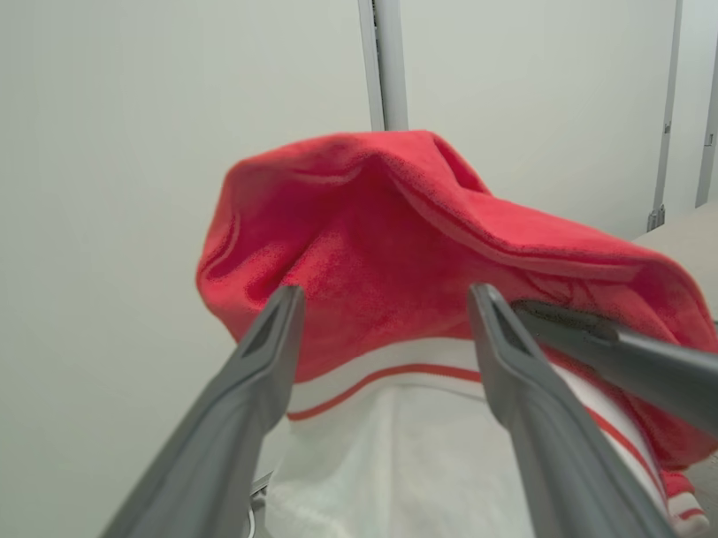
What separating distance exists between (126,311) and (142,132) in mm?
228

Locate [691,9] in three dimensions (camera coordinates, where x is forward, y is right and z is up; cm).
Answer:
(112.7, 96.0, 75.5)

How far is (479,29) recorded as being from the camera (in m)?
0.765

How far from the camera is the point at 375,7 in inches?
25.88

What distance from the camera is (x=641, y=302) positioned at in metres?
0.126

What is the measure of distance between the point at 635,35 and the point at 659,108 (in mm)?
276

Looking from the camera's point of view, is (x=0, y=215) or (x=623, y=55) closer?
(x=0, y=215)

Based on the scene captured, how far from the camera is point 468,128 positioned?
81.3cm

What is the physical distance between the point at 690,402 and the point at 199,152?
1.921 ft

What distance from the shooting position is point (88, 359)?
0.573 metres

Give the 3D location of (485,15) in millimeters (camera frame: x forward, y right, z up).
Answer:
(763, 232, 465)

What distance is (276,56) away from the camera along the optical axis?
59.9cm

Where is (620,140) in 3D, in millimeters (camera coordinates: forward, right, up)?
(1126, 724, 359)

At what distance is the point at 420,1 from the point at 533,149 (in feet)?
1.375

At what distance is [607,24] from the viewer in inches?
37.88

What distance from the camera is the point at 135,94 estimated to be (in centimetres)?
52.6

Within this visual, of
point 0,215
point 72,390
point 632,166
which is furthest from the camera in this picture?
point 632,166

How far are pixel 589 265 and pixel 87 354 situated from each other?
24.30 inches

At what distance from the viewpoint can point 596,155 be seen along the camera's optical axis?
3.556 feet

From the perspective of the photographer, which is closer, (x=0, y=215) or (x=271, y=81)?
(x=0, y=215)

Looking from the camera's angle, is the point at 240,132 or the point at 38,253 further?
the point at 240,132

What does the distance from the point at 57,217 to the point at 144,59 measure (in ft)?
0.687

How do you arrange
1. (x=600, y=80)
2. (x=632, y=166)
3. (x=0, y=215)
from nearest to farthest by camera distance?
1. (x=0, y=215)
2. (x=600, y=80)
3. (x=632, y=166)
